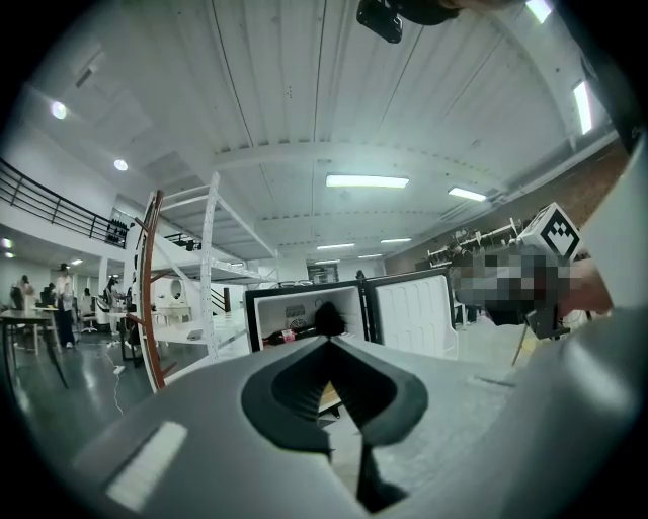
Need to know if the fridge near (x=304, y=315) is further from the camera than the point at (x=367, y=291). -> yep
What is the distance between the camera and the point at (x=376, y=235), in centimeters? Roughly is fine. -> 502 cm
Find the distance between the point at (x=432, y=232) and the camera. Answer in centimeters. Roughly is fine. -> 444 cm
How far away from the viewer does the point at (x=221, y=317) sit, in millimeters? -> 1384 mm
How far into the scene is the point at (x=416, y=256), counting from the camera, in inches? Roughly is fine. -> 194 in
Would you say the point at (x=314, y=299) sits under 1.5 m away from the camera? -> yep
